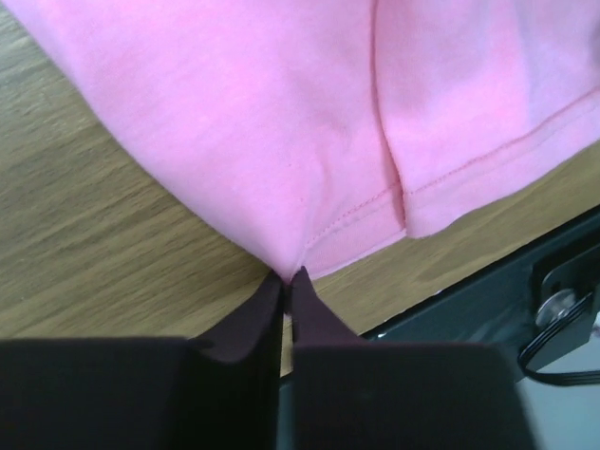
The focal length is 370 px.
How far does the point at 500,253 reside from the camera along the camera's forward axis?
0.635 ft

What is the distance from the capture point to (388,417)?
1.14 inches

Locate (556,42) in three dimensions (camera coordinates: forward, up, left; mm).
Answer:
(129, 64, -91)

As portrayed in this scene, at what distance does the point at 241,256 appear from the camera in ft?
0.466

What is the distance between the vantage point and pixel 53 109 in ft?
0.327

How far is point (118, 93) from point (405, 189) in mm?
97

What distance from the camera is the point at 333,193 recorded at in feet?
0.435

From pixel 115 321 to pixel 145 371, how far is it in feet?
0.400

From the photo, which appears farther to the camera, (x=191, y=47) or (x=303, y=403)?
(x=191, y=47)

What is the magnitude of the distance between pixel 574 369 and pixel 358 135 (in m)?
0.301

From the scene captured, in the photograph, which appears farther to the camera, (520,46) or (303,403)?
(520,46)

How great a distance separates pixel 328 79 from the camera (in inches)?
4.51

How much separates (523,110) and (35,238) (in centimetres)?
16.8

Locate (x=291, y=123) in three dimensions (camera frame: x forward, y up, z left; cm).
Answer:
(11.7, 3.2, 0.3)

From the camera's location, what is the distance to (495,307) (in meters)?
0.216

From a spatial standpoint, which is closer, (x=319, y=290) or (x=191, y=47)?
(x=191, y=47)

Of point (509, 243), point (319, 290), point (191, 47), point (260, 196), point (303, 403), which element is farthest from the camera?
point (509, 243)

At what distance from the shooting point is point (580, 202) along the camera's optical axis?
0.195 m

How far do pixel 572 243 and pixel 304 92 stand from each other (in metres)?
0.190

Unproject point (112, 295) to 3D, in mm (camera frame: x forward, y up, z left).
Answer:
(132, -25, 67)

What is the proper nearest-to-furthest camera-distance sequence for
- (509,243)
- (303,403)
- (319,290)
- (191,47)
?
1. (303,403)
2. (191,47)
3. (319,290)
4. (509,243)

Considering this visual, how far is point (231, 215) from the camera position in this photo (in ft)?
0.408

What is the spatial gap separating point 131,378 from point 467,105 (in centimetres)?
13.2
